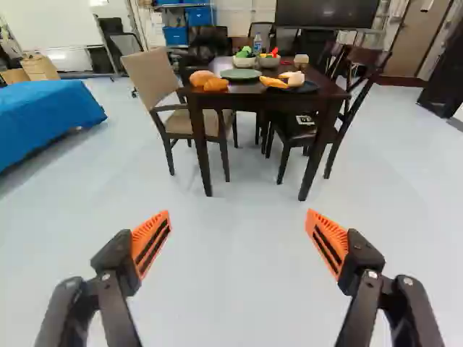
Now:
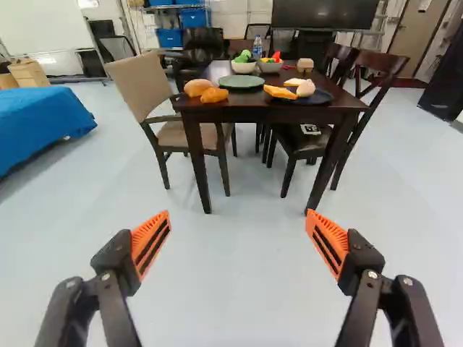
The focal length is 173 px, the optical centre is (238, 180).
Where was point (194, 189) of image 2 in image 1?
[197, 175]
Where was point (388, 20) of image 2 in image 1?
[391, 20]
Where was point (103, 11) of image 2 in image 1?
[112, 9]
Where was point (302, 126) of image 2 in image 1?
[298, 117]
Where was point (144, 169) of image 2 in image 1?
[151, 157]
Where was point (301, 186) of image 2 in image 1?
[296, 175]
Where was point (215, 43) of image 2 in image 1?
[219, 41]
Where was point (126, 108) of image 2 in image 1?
[133, 102]
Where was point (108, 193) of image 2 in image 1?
[117, 177]
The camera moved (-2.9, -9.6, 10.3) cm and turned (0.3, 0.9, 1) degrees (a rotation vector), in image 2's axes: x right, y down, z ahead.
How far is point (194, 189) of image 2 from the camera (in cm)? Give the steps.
Same point in image 1: (197, 175)
Lens distortion: small
With the camera's turn undone = (197, 175) rotated by (-0.3, -0.9, -1) degrees = (194, 177)
Parallax in y = 177 - 189 = -12 px
Pixels from centre = 177 - 180 = -3 px
Depth = (focal length × move down - pixels from centre × move ahead) / parallax = (173 × (-9.6) - (-3) × 10.3) / (-12) = (-1660.8 - (-30.9)) / (-12) = -1629.9 / (-12) = 135.8 cm
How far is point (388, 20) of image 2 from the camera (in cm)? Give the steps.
Same point in image 1: (391, 20)
Lens distortion: too large to triangulate
Estimated depth ≈ 339.7 cm
